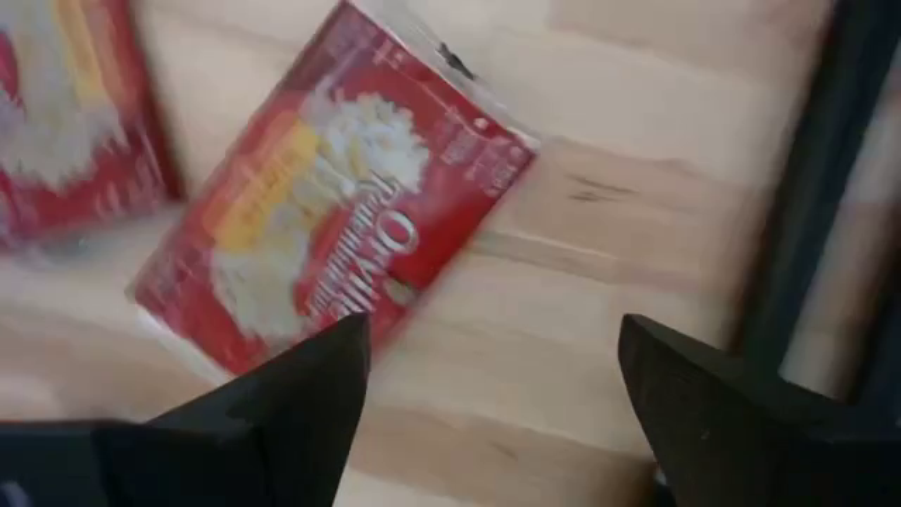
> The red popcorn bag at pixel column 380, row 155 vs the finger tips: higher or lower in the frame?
higher
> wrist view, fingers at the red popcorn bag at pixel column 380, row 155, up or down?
up
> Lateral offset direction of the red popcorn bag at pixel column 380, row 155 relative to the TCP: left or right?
left
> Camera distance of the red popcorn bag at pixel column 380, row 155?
about 16.8cm
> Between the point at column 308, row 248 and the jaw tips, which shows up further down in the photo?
the jaw tips
